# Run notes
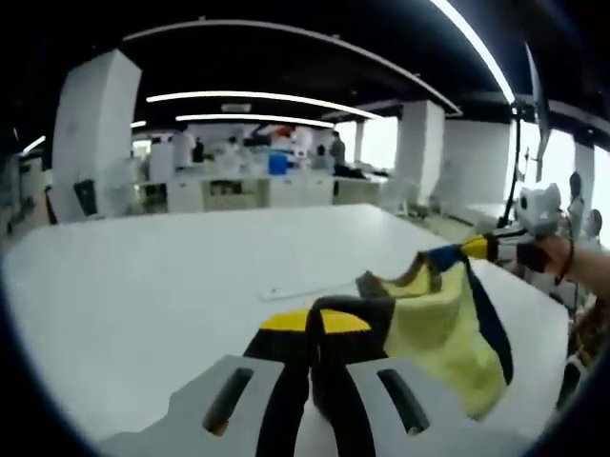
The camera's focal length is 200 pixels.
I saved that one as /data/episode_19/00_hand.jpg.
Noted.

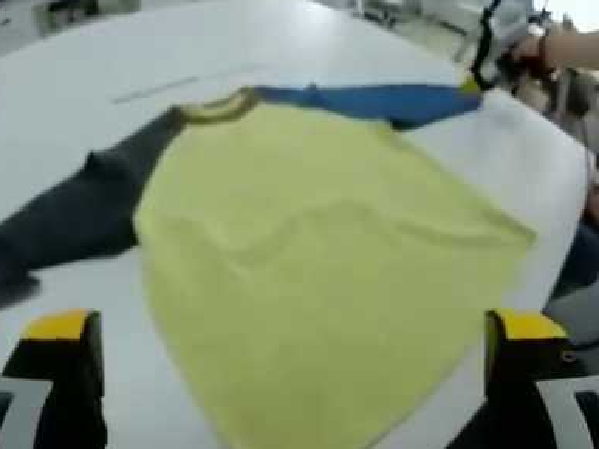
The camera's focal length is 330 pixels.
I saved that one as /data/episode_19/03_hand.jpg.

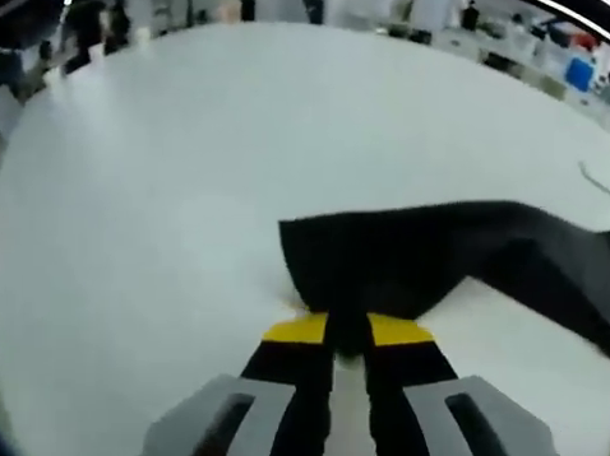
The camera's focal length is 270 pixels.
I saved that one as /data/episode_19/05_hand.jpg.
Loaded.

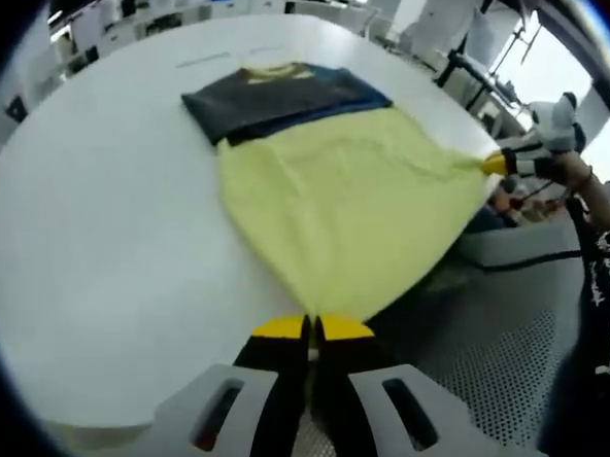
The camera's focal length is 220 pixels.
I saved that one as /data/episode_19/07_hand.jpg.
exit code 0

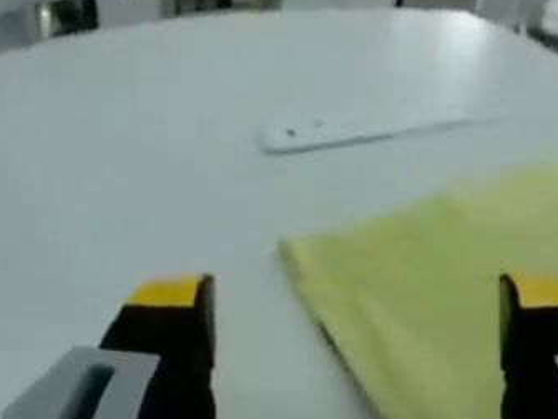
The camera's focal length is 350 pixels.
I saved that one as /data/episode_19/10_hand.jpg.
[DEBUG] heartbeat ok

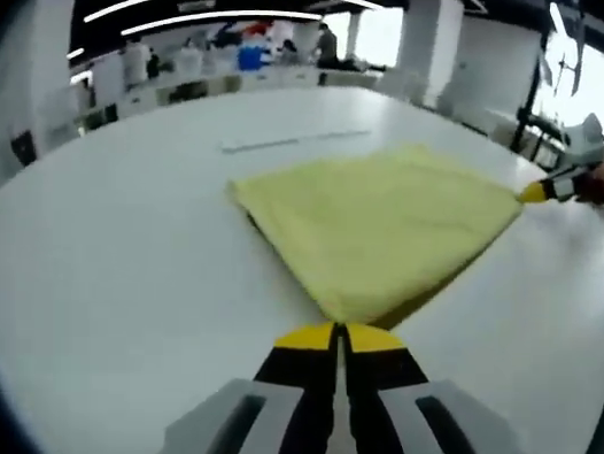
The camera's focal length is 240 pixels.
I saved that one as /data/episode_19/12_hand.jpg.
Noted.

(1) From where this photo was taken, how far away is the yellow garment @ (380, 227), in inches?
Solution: 8.6
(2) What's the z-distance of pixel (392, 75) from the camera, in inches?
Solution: 80.1
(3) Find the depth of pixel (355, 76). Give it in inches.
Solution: 98.0
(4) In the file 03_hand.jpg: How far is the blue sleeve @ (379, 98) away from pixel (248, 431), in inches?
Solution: 18.8
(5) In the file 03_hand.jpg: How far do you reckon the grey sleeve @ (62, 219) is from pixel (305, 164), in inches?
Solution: 10.6
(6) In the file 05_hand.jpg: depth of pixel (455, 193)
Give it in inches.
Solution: 7.4
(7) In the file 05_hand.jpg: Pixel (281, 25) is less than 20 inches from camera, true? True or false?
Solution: false
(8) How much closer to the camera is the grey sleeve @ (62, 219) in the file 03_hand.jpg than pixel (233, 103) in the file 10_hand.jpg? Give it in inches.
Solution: 5.0
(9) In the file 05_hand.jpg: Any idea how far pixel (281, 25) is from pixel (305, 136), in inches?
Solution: 39.0
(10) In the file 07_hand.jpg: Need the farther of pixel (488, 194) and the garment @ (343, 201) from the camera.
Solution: pixel (488, 194)
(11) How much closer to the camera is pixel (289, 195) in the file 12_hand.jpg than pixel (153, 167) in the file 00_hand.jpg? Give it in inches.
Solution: 50.4
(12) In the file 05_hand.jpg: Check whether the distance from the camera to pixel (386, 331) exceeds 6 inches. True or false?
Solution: false
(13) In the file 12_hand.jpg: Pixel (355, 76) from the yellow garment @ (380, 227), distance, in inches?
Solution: 116.3
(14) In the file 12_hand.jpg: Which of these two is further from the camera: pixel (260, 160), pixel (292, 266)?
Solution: pixel (260, 160)
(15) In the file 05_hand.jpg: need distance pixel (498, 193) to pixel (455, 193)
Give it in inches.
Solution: 1.9
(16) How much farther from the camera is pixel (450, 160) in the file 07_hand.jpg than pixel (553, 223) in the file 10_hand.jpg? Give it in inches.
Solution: 3.4
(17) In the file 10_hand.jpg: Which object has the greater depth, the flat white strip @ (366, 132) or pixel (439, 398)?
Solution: flat white strip @ (366, 132)
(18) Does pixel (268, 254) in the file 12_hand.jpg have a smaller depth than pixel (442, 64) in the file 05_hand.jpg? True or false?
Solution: true
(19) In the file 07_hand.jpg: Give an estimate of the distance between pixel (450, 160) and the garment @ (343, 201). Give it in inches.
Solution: 9.6
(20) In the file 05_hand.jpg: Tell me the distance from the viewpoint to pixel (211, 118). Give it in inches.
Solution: 10.6
